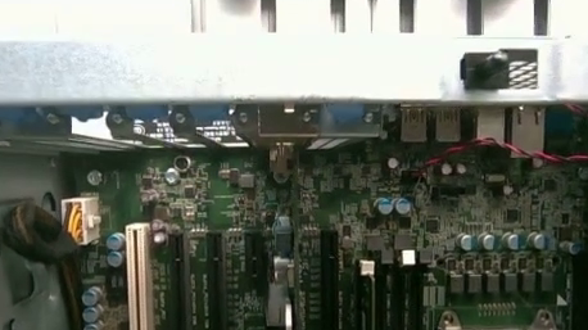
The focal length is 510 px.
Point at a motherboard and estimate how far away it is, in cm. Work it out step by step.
Location: (405, 257)
Endpoints: (83, 279), (572, 275)
Apparent span = √((572 − 83)² + (279 − 275)²) = 489 px
Real span ≈ 27.3 cm
Depth = focal length × real span / apparent span = 510 × 27.3 / 489 = 28.5 cm
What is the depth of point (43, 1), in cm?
27.5
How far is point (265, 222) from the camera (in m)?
0.277
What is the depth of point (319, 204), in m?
0.277
